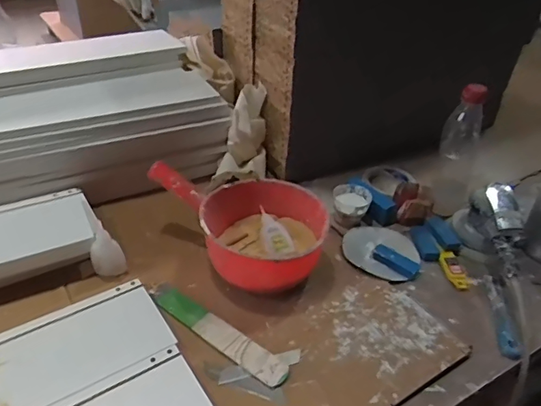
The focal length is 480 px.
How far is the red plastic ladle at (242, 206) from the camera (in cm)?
65.9
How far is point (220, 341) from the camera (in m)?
0.577
